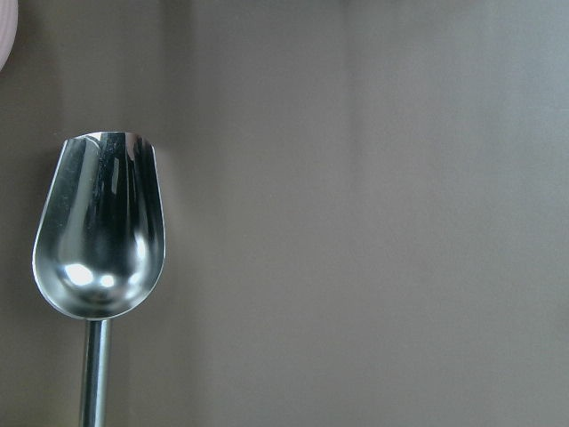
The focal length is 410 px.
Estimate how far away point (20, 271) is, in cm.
34.8
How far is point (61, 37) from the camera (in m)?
0.339
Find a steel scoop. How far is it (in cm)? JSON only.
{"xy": [99, 232], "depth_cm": 32.4}
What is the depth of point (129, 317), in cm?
35.8
